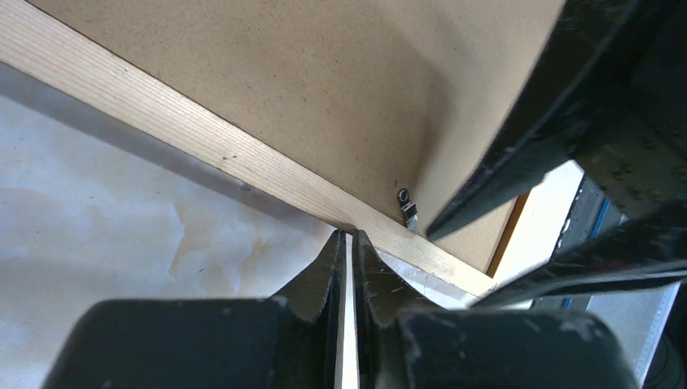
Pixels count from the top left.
**quick q: pixel (145,41) farther from cam than pixel (531,61)?**
No.

**I need to know if pixel (554,153) is closer than 19 cm to the camera.**
Yes.

**What depth would a depth sensor at the camera report for pixel (536,288)?**
12.6 cm.

